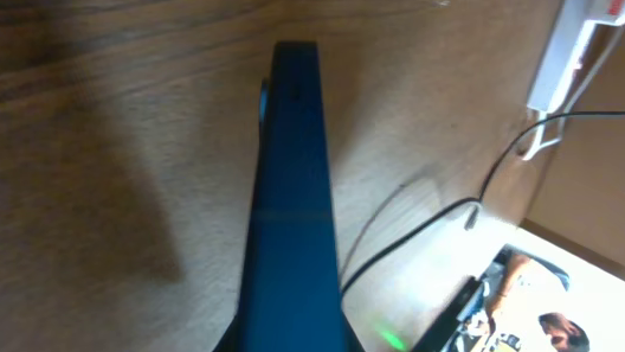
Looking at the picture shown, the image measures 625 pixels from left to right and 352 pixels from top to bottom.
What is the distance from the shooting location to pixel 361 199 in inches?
9.00

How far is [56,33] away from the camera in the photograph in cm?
8.4

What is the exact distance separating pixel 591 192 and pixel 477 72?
2.284ft

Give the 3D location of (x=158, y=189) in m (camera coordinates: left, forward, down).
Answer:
(0.049, 0.121, 0.004)

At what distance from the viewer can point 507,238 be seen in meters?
0.771

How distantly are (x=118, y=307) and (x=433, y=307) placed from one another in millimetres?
465

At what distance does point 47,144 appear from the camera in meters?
0.092

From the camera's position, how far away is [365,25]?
6.48 inches

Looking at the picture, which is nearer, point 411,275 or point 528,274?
point 411,275

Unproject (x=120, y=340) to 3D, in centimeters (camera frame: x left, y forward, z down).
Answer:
(6.8, 13.5, 5.8)

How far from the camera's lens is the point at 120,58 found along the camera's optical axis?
96 mm

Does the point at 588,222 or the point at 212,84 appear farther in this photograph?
the point at 588,222

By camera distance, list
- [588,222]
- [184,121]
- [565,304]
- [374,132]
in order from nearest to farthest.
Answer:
[184,121] < [374,132] < [588,222] < [565,304]

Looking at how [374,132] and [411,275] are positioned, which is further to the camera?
[411,275]

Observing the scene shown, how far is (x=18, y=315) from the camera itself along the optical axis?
10.4 cm

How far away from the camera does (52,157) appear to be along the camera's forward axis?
3.69 inches

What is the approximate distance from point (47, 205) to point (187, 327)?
0.278 feet

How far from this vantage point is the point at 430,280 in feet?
1.434

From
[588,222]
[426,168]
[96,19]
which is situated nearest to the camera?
[96,19]

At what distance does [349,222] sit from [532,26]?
25.5 cm

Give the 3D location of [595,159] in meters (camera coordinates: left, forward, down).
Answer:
(-0.566, 0.779, -0.033)

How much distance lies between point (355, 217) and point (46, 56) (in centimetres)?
18.0
